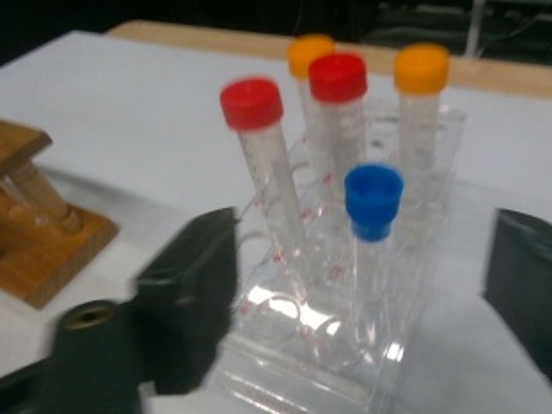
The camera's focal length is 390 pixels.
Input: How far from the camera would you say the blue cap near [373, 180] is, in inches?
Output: About 4.3 in
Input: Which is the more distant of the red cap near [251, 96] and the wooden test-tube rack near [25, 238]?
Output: The wooden test-tube rack
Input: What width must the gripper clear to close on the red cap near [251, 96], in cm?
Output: About 1.9 cm
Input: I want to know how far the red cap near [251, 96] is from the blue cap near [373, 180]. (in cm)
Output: About 5.2 cm
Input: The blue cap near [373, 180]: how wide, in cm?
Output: About 1.4 cm
